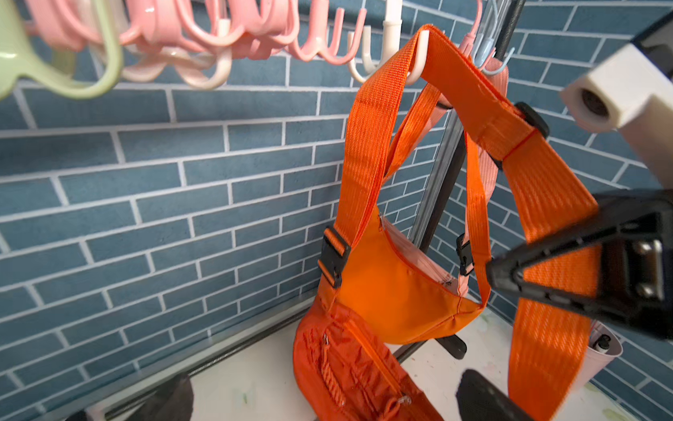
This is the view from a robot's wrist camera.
### The point at (389, 303) is how far from the camera? Answer in inches.
20

### Which is the more faraway one, the point at (278, 109) or the point at (392, 296)?
point at (392, 296)

### Which is nearer in depth, the point at (290, 148) or the point at (76, 125)?
point at (76, 125)

### Estimate how far from the lens the point at (56, 388) is. Answer in inches.
15

### Tell me the distance between the point at (76, 125) and the point at (56, 388). Answer in inches.
15

### how far between the point at (310, 149) and the point at (278, 109)
Answer in inches.
4

### Please report the distance between the lens and the point at (310, 149). Answer in inches.
19

